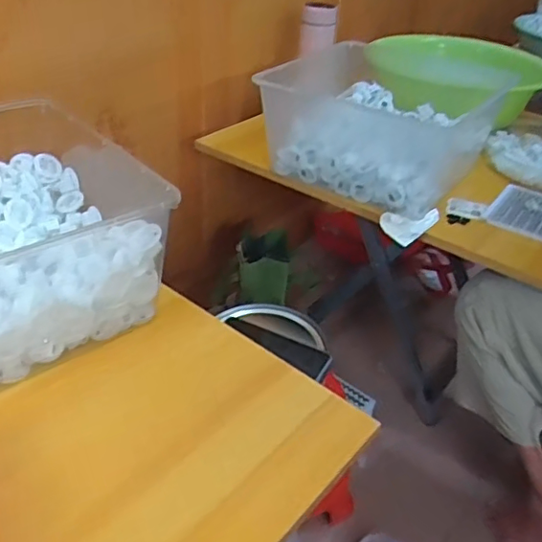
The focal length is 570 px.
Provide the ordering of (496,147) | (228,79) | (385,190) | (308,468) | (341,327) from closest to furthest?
(308,468)
(385,190)
(496,147)
(228,79)
(341,327)

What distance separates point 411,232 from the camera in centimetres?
72.9

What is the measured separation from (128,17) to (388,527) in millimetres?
950

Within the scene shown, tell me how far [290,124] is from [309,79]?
0.564ft

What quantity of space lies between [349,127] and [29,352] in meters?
0.525

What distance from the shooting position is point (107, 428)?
1.576 feet

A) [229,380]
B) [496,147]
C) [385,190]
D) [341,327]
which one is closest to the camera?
[229,380]

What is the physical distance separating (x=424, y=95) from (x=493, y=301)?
0.438m

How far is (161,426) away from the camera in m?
0.487

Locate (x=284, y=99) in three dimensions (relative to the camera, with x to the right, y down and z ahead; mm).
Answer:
(19, -237, 787)

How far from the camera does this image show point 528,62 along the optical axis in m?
0.904

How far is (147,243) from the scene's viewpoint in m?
0.520

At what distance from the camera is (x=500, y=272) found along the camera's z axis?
2.389ft

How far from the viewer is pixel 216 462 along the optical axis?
18.28 inches

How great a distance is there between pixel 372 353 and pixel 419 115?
592mm

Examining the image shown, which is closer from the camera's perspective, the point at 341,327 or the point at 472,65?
the point at 472,65

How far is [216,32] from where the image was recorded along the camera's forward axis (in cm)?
97.9

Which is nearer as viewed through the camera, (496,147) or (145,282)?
(145,282)

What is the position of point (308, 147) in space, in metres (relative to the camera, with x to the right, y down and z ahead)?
(0.053, -0.174, 0.804)

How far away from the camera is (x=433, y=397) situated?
1.054 metres

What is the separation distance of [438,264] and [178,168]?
0.652 m

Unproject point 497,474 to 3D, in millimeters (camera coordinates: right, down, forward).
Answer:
(389, 349, 978)

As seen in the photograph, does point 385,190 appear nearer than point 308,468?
No
